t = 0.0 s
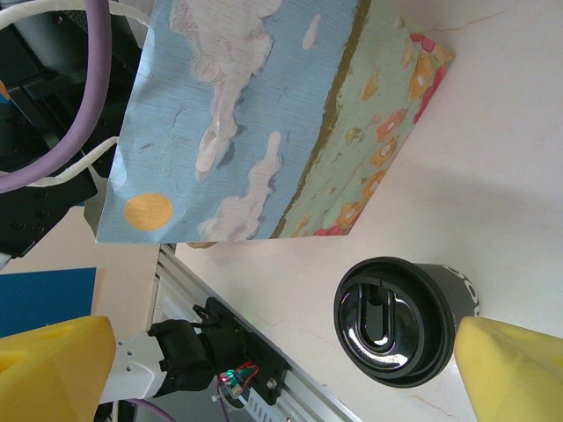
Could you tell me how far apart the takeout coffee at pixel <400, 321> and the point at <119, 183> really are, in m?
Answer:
I get 0.194 metres.
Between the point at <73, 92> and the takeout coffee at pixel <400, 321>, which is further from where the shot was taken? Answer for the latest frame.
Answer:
The takeout coffee at pixel <400, 321> is further.
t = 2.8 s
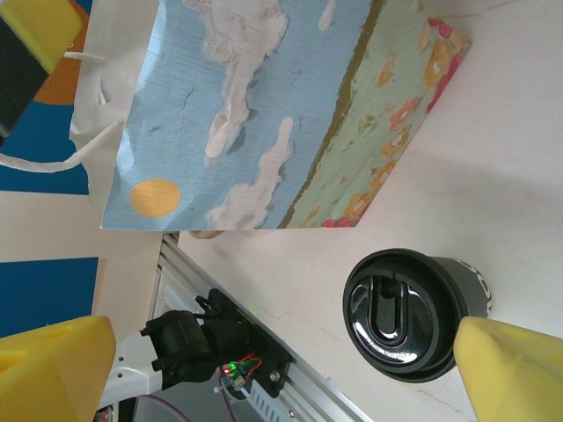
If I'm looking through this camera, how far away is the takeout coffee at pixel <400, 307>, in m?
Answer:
I'd say 0.219 metres.
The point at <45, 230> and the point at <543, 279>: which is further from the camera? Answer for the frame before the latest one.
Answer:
That would be the point at <543, 279>.
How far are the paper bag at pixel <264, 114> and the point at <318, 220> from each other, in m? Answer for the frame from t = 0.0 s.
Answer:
Roughly 0.149 metres.
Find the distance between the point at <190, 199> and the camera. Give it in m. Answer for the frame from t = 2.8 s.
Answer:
About 0.228 metres from the camera.
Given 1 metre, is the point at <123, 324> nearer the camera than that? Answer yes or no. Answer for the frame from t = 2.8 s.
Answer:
yes
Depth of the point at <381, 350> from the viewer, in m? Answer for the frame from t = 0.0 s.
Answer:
About 0.228 metres.
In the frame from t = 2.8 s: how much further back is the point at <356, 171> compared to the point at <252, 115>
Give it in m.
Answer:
Around 0.103 metres, I think.
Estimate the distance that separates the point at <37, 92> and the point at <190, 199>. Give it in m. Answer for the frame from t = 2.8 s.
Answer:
I'd say 0.100 metres.
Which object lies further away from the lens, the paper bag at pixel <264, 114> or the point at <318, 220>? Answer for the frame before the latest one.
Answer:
Probably the point at <318, 220>.
